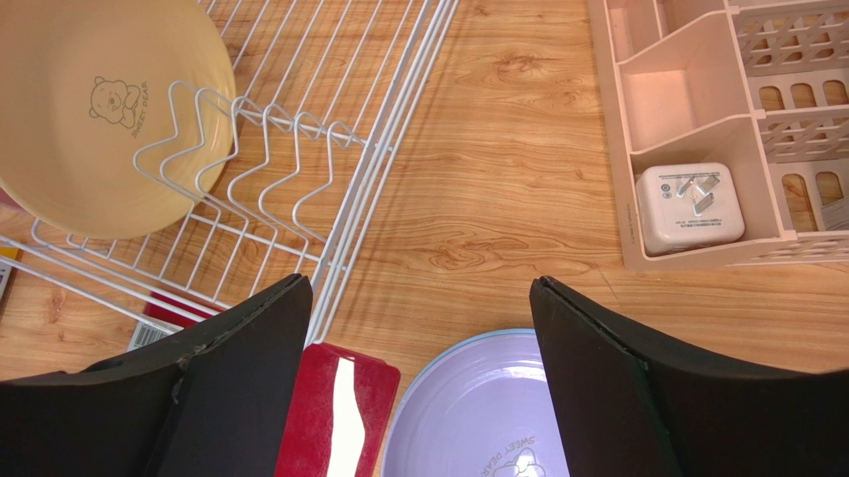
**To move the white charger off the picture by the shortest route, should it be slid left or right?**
right

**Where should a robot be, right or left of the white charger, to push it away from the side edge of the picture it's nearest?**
right

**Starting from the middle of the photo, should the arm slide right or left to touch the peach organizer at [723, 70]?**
right

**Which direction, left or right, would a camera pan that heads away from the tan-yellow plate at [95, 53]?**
right

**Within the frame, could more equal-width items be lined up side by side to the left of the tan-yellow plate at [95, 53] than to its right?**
no

